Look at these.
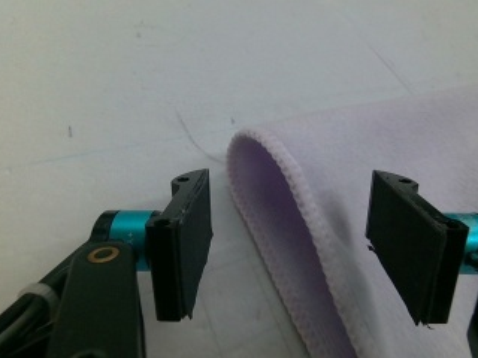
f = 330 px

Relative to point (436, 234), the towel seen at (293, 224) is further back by 4 cm.
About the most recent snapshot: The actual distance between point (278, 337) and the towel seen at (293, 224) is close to 4 cm.
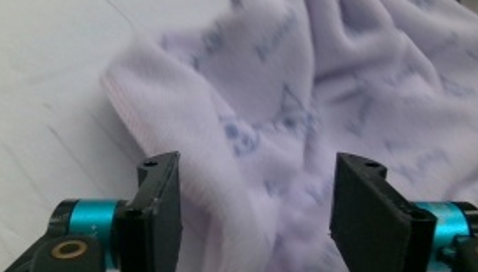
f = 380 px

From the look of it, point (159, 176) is 9 cm from the camera.
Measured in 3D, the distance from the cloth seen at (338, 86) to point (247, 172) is 8 cm.
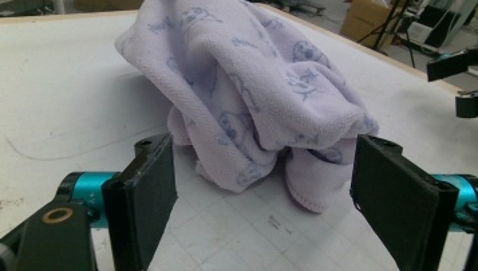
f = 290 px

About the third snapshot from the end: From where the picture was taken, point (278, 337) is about 10 cm away.
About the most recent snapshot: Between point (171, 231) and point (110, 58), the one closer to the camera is point (171, 231).
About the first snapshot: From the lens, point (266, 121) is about 15 cm away.
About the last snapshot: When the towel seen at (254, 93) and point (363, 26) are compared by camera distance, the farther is point (363, 26).
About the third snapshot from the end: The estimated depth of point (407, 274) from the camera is 8 cm.
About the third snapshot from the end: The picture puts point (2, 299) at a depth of 9 cm.
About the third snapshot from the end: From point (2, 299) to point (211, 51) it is 14 cm.
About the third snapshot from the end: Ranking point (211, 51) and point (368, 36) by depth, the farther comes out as point (368, 36).
